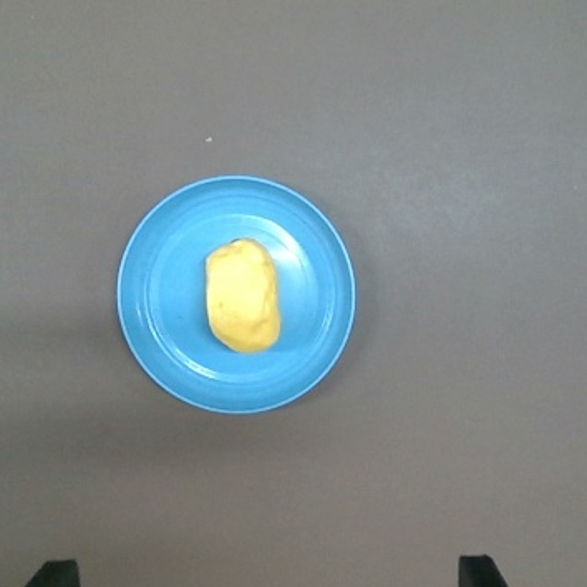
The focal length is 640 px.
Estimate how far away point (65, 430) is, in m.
0.566
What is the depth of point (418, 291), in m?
0.556
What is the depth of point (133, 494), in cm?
57.5
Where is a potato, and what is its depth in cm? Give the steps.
Position in the image: (244, 295)
Opposite edges: (243, 239), (243, 352)
Size in pixels = 352 - 239 = 113 px
Real size ≈ 9.0 cm
Depth = focal length * real size / size in pixels = 640 * 9.0 / 113 = 51.0 cm
